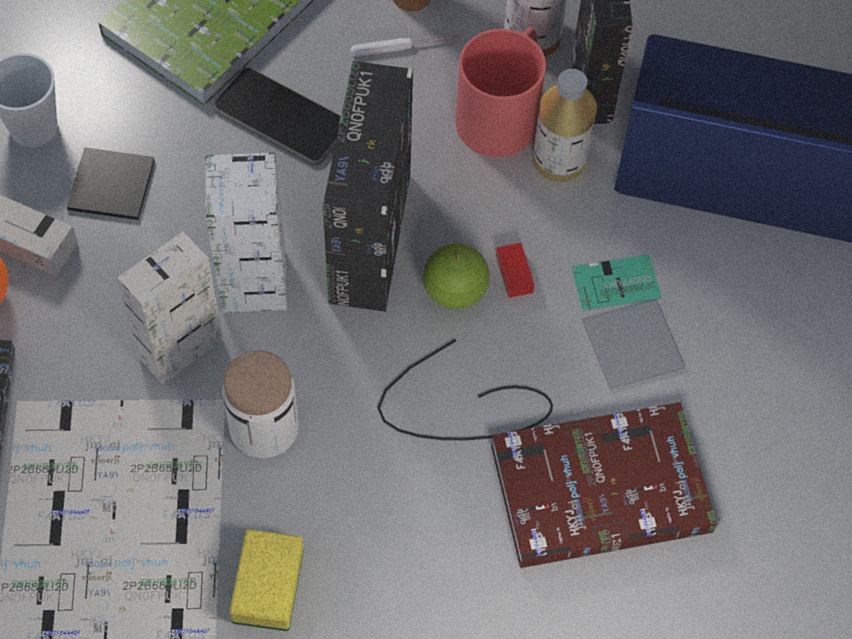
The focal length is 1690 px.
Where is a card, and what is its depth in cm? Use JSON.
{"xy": [616, 282], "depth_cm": 179.3}
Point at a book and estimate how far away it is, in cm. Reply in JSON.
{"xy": [601, 484], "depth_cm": 165.8}
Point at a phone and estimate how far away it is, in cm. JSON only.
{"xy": [279, 116], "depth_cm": 187.5}
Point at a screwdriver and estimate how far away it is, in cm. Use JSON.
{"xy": [389, 46], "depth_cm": 192.0}
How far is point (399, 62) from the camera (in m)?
1.92
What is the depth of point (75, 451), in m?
1.69
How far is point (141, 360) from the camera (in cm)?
173.2
